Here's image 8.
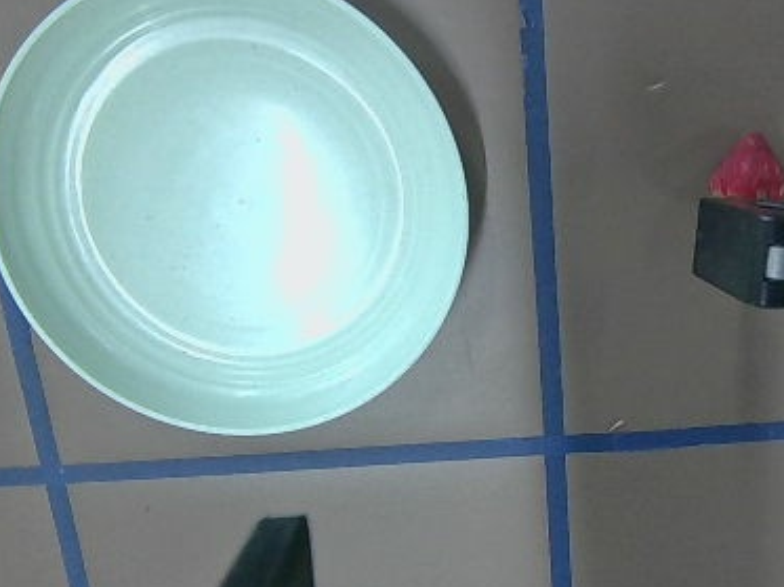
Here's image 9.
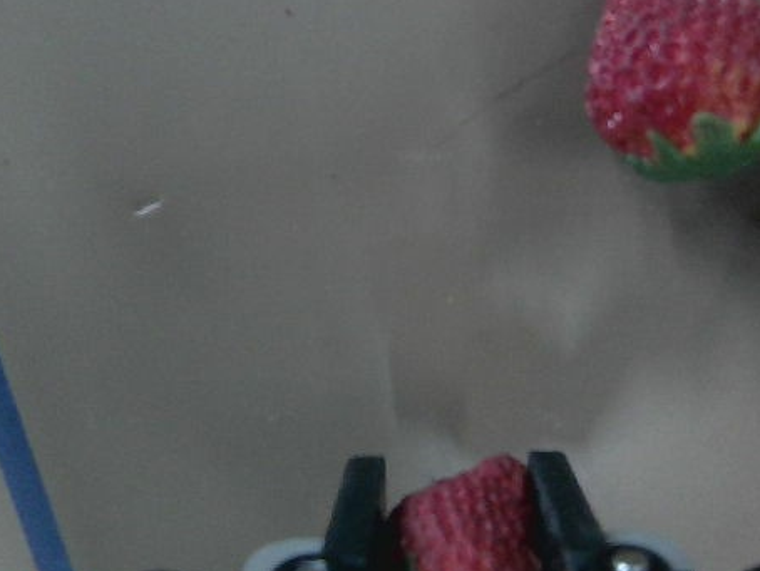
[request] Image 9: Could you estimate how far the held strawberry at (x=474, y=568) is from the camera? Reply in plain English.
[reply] 131 mm, roughly.
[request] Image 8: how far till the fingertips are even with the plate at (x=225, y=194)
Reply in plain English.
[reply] Roughly 268 mm.
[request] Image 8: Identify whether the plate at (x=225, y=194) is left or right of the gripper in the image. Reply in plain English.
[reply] left
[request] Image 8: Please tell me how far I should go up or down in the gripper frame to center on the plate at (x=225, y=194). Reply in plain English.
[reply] It's 26 mm up.
